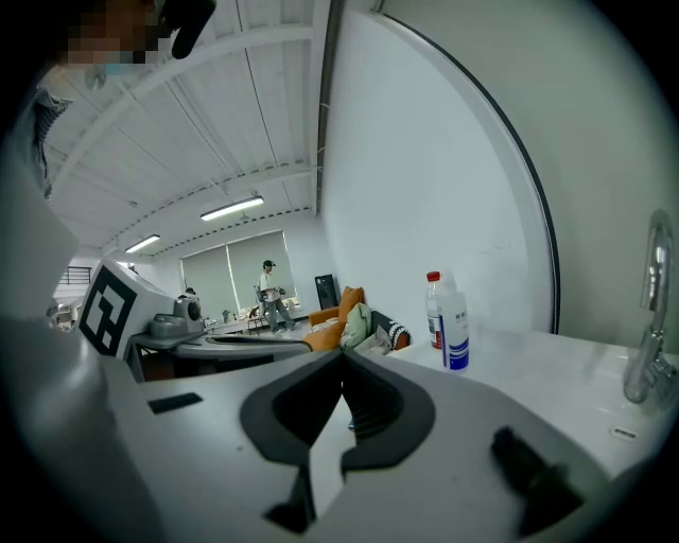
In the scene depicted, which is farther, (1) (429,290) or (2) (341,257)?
(2) (341,257)

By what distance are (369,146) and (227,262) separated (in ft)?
14.712

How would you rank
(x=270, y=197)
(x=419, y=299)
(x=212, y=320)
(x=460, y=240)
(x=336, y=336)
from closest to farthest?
(x=460, y=240) → (x=419, y=299) → (x=336, y=336) → (x=270, y=197) → (x=212, y=320)

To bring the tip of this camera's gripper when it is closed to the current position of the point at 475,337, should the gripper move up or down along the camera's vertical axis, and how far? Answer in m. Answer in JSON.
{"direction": "down", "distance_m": 0.135}

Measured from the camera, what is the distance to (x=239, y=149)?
1591mm

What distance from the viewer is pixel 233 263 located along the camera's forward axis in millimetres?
3813

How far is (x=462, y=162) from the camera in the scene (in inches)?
12.60

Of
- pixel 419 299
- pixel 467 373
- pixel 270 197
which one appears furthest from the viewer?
pixel 270 197

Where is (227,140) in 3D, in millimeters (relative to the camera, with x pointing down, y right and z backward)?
(-1612, -1413, -1384)

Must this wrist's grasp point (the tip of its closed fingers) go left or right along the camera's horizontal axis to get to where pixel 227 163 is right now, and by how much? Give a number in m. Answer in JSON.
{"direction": "left", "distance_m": 1.647}

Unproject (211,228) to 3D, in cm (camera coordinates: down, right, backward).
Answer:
(-112.8, -343.2, -344.6)

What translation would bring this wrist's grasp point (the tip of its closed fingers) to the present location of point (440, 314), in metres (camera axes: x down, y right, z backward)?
(0.036, 0.209, -0.189)

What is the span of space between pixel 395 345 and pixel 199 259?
5.242 metres

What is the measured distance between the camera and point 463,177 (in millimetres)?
335

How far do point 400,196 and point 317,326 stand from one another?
1998 mm

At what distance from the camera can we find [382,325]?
104.7 centimetres

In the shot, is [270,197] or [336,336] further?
[270,197]

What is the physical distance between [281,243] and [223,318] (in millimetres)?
2688

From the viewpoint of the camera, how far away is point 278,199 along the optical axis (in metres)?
3.276

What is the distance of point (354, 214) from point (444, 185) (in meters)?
1.022

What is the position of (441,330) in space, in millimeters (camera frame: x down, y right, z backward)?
(126, 211, -299)

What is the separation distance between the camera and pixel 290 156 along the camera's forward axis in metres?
2.078

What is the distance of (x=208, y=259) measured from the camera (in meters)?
3.712

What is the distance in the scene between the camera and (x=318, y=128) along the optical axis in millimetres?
1662

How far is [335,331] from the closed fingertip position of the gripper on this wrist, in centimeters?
135.4

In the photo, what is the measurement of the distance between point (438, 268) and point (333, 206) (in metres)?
1.967
